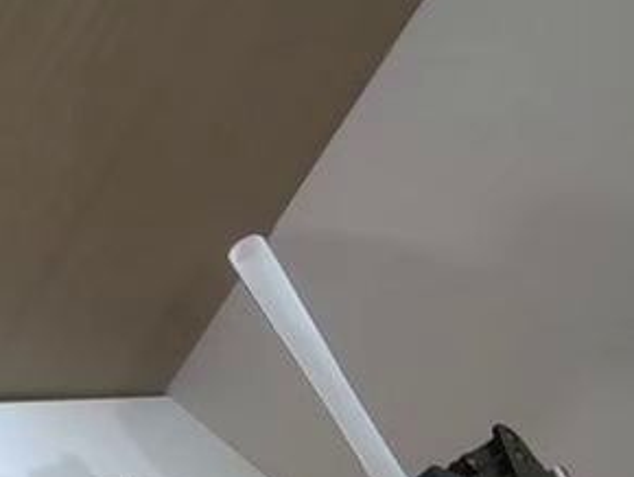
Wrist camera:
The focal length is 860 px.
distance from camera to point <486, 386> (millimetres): 744
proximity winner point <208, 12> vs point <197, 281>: point <208, 12>
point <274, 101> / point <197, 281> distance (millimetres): 178
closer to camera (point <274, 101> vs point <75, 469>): point <75, 469>
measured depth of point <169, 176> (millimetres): 619
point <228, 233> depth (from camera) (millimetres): 756
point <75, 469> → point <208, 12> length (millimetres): 315
